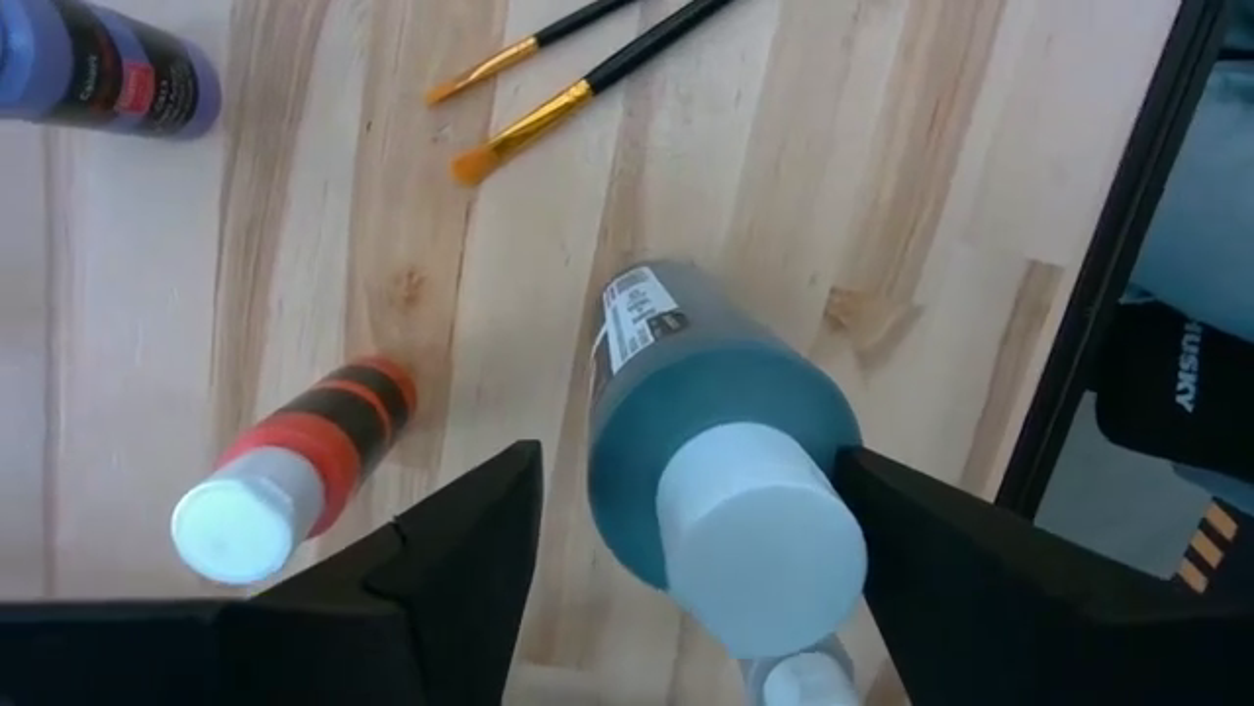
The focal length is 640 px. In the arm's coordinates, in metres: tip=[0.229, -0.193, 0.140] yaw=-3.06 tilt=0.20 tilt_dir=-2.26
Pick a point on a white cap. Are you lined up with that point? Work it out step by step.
White cap: pixel (729, 514)
Going straight down, the gripper lands at: (691, 469)
Error right in the picture ≈ -0.003 m
Error up in the picture ≈ 0.006 m (measured parallel to the ground, though from here the point appears below the landing spot)
Picture right, in the arm's axes = (cos(yaw), sin(yaw)) = (cos(-3.06), sin(-3.06)) = (-0.997, -0.082)
Picture up, in the arm's axes = (-sin(yaw), cos(yaw)) = (0.082, -0.997)
Move = error right × picture right + error up × picture up = -0.003 × (-0.997, -0.082) + 0.006 × (0.082, -0.997) = (0.003, -0.006) m
New position = tip + move = (0.229, -0.193) + (0.003, -0.006) = (0.232, -0.199) m
Length of the move = √(0.003² + (-0.006)²) = 0.007 m
Lined up (within 0.02 m)? 0.007 < 0.02, so yes
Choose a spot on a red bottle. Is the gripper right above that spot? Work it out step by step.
Red bottle: pixel (294, 471)
Going straight down, the gripper lands at: (691, 469)
Error right in the picture ≈ -0.087 m
Error up in the picture ≈ -0.018 m
Picture right, in the arm's axes = (cos(yaw), sin(yaw)) = (cos(-3.06), sin(-3.06)) = (-0.997, -0.082)
Picture up, in the arm's axes = (-sin(yaw), cos(yaw)) = (0.082, -0.997)
Move = error right × picture right + error up × picture up = -0.087 × (-0.997, -0.082) + (-0.018) × (0.082, -0.997) = (0.085, 0.025) m
New position = tip + move = (0.229, -0.193) + (0.085, 0.025) = (0.314, -0.168) m
Length of the move = √(0.085² + 0.025²) = 0.089 m
Lined up (within 0.02 m)? 0.089 ≥ 0.02, so no
